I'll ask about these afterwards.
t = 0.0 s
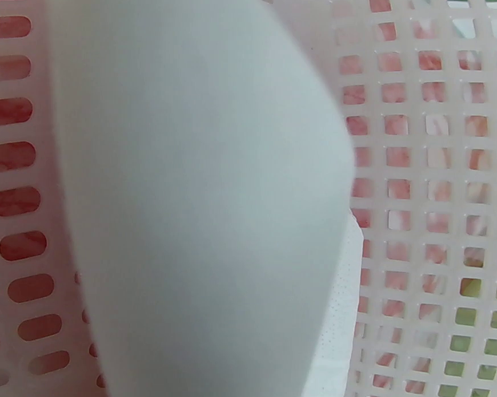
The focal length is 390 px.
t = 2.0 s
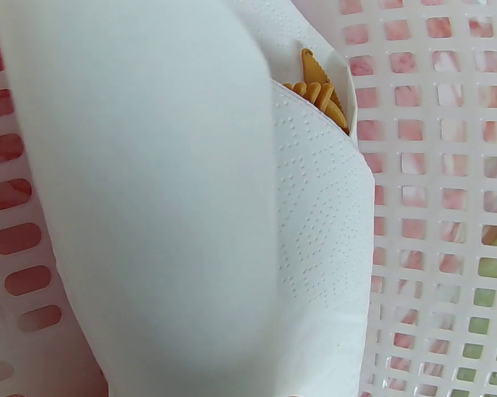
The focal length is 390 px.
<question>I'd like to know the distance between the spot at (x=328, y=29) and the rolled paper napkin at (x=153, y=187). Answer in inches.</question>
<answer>4.2 in</answer>
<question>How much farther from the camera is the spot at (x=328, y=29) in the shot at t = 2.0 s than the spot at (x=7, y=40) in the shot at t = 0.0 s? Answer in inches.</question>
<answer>2.7 in</answer>
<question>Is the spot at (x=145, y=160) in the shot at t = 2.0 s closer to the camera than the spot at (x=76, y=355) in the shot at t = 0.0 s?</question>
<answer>yes</answer>
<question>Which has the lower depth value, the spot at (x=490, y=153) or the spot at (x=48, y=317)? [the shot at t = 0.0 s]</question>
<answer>the spot at (x=48, y=317)</answer>
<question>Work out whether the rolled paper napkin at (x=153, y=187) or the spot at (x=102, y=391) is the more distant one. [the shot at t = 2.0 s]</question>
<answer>the spot at (x=102, y=391)</answer>
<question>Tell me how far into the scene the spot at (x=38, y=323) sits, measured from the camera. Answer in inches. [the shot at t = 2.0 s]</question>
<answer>2.8 in</answer>
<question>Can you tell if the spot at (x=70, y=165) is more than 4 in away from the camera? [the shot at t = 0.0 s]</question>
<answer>no</answer>
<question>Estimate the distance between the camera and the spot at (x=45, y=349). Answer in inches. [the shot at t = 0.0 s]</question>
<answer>2.9 in</answer>
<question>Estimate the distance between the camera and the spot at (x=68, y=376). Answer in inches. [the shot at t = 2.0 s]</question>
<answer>3.0 in</answer>
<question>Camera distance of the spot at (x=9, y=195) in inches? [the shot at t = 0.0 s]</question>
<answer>2.6 in</answer>
